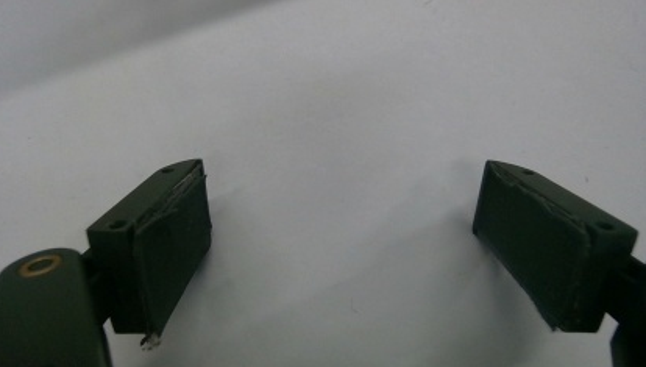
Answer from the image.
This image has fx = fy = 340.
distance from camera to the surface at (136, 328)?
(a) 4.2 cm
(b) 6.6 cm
(b) 6.6 cm

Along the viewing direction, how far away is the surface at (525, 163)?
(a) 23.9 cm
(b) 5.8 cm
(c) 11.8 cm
(c) 11.8 cm

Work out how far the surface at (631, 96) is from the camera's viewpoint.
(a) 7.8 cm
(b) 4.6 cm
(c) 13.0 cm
(c) 13.0 cm

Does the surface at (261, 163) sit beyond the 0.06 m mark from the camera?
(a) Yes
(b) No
(a) Yes

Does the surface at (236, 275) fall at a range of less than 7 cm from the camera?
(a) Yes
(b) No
(b) No

